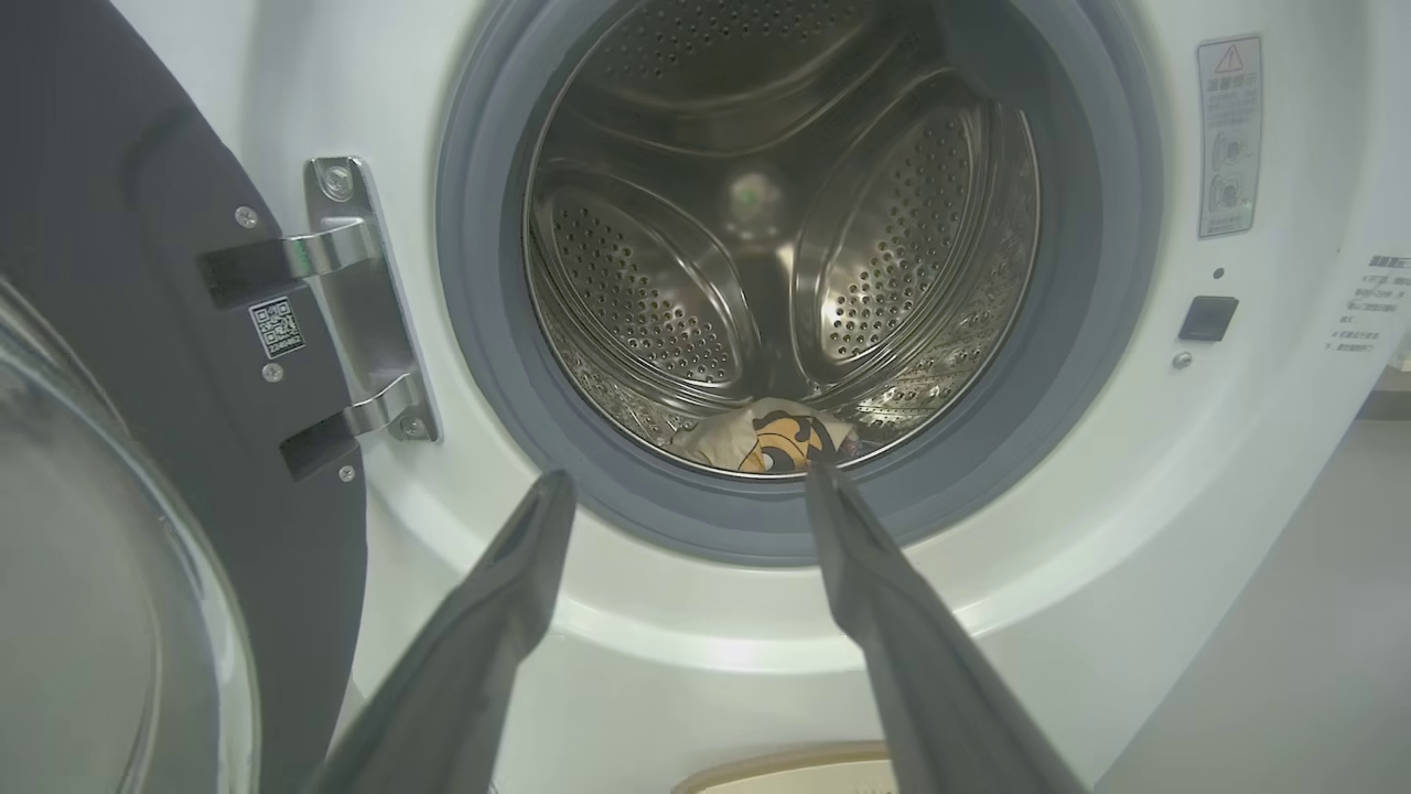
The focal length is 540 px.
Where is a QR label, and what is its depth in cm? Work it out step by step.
Position in the image: (271, 315)
Edges: (267, 302), (287, 352)
Size in pixels = √((287 − 267)² + (352 − 302)²) = 54 px
Actual size ≈ 1.9 cm
Distance from the camera = focal length × actual size / size in pixels = 540 × 1.9 / 54 = 19.0 cm
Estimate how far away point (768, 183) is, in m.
0.512
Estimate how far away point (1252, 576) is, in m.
0.296
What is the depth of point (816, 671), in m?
0.344
